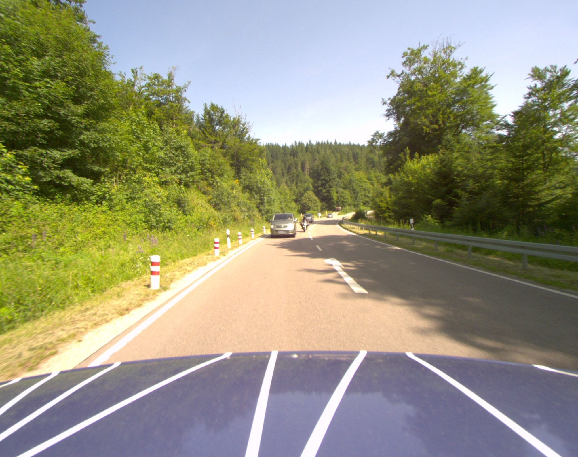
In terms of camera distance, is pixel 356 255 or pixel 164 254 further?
pixel 356 255

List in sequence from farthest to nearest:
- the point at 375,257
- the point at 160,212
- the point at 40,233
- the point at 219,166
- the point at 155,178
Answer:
the point at 219,166, the point at 155,178, the point at 160,212, the point at 375,257, the point at 40,233

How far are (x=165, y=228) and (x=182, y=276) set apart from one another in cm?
724

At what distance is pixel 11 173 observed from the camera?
28.3ft

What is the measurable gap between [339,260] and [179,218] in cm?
1161

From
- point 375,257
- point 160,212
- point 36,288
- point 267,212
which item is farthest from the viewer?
point 267,212

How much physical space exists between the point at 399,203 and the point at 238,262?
23780 mm

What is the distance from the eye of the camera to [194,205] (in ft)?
72.9

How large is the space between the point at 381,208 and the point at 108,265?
34255 mm

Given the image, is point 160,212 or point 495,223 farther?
point 495,223

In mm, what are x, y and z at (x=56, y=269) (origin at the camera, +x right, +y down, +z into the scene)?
(-5931, 1049, 6379)

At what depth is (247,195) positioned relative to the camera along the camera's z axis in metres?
38.2

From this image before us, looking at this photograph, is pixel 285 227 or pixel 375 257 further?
pixel 285 227

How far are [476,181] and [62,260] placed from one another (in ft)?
81.2

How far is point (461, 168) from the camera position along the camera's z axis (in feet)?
69.9

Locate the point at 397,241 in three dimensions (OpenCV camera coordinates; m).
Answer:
(6.20, 0.75, 15.56)

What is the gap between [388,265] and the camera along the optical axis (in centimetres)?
912

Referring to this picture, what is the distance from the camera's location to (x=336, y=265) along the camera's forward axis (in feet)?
30.1

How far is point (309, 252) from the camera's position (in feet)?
40.6

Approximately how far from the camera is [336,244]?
50.6 feet

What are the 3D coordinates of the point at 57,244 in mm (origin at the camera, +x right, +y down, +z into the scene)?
(-7770, 538, 8354)

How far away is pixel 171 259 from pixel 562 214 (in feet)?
58.8

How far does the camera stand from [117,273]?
23.3 ft
